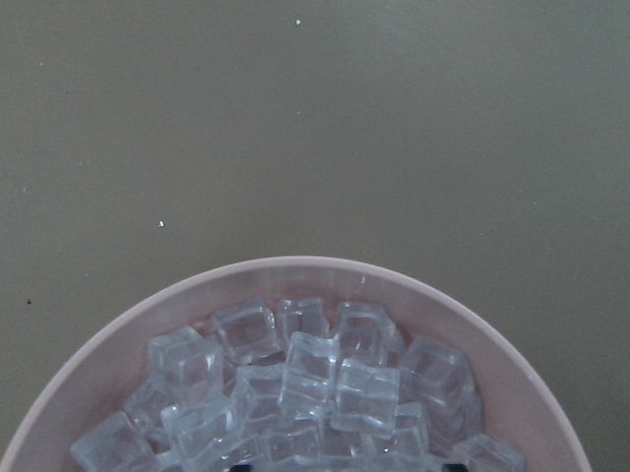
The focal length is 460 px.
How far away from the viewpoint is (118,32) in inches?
11.04

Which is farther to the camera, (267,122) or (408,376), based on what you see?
(267,122)

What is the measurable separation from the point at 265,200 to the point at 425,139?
0.103 m

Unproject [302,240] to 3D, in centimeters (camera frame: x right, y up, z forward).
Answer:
(-0.7, -0.1, 26.1)

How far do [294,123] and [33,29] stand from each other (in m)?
0.171

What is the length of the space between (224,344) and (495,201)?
0.581ft

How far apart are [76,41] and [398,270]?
0.238 m

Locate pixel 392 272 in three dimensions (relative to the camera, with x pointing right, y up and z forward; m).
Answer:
(0.027, -0.012, 0.159)

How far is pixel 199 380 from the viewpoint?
0.181m

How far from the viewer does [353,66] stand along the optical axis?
282 millimetres

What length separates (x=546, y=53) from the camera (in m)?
0.289

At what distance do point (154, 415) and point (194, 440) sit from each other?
1.9 centimetres

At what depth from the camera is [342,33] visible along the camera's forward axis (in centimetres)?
28.6

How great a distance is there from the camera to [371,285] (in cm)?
17.1

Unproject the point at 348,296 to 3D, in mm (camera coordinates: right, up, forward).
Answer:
(14, -24, 192)

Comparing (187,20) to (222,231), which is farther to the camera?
(187,20)

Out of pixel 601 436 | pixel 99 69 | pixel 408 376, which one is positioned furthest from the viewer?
pixel 99 69

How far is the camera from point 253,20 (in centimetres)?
28.6

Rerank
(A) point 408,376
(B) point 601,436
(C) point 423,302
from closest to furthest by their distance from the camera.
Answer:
1. (C) point 423,302
2. (A) point 408,376
3. (B) point 601,436

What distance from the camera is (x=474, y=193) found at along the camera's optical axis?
0.270 meters

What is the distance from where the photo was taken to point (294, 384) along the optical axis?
0.594 feet

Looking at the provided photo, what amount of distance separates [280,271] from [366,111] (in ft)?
0.490
